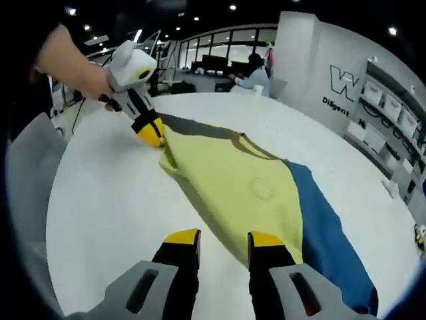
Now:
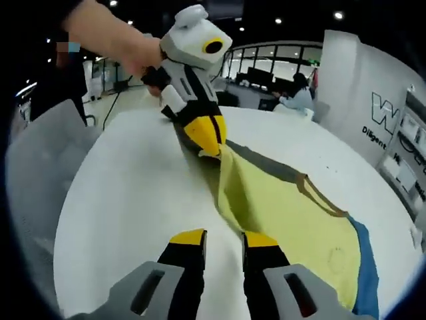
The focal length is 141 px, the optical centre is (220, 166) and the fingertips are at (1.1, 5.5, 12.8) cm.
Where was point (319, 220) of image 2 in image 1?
[253, 166]
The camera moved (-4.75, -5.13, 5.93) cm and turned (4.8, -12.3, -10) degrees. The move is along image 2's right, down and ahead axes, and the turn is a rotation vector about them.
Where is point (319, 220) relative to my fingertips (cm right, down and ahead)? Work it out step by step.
In image 1: (253, 166)
Lens distortion: too large to triangulate
Depth ≈ 16.2 cm
Right of the camera ≈ 14.9 cm
Down from the camera ≈ 8.0 cm
From the fingertips = (right, down, depth) - fingertips = (14.9, 8.0, 16.2) - (1.1, 5.5, 12.8) = (13.8, 2.5, 3.4) cm
Is that point where the fingertips would close? no
